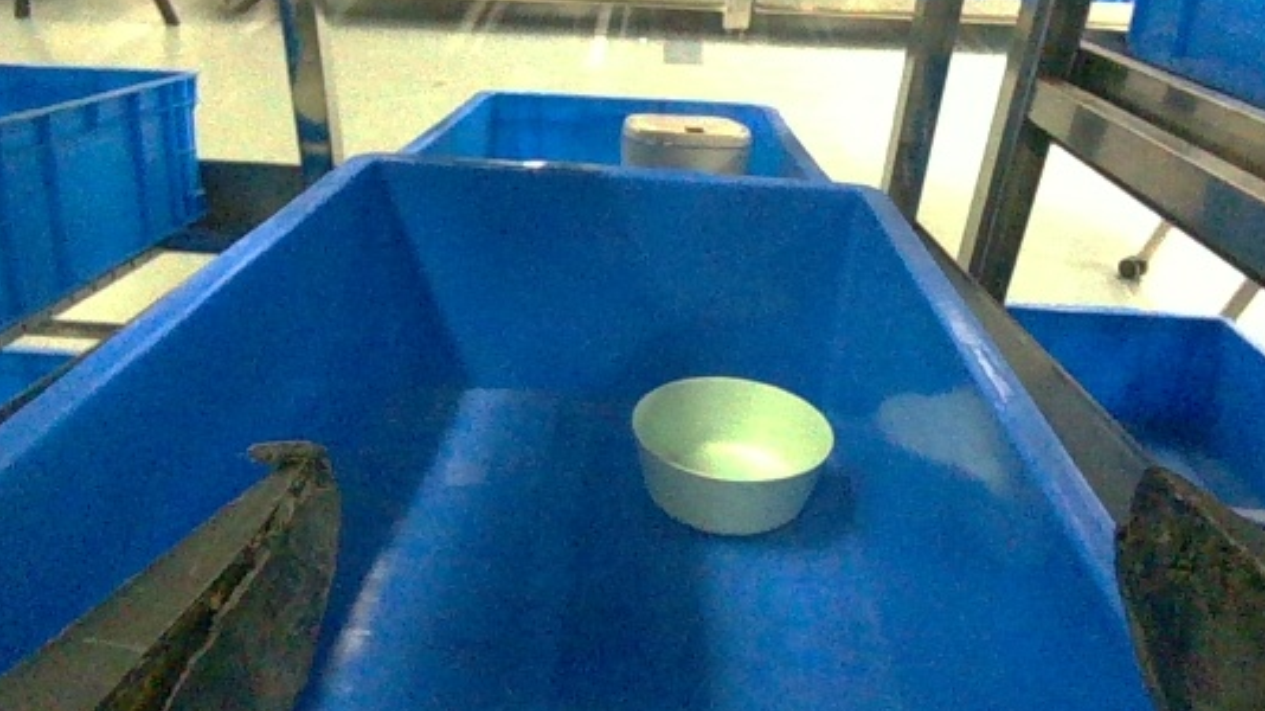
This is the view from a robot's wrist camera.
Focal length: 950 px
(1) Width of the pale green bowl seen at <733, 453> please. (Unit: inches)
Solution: 4.4 in wide.
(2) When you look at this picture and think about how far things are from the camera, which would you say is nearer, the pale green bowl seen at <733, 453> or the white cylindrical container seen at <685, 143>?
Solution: The closer one is the pale green bowl.
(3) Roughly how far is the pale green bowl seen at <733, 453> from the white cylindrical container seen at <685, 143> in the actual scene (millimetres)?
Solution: Estimated: 405 mm.
